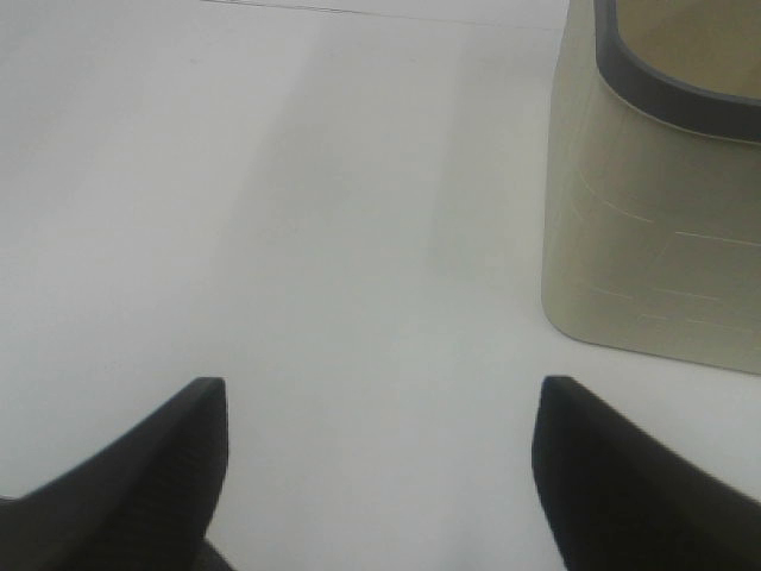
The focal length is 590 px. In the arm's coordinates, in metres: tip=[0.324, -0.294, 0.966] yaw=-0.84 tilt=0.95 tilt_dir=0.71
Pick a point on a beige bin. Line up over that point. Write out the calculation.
Beige bin: pixel (654, 220)
Where the gripper would land: below the picture
Error right in the picture ≈ 0.147 m
Error up in the picture ≈ 0.146 m
Picture right, in the arm's axes = (cos(yaw), sin(yaw)) = (cos(-0.84), sin(-0.84)) = (0.667, -0.745)
Picture up, in the arm's axes = (-sin(yaw), cos(yaw)) = (0.745, 0.667)
Move = error right × picture right + error up × picture up = 0.147 × (0.667, -0.745) + 0.146 × (0.745, 0.667) = (0.207, -0.012) m
Target = tip + move = (0.324, -0.294) + (0.207, -0.012) = (0.531, -0.306) m
Distance to move = √(0.207² + (-0.012)²) = 0.207 m
Lined up before the move (within 0.02 m)? 0.207 ≥ 0.02, so no
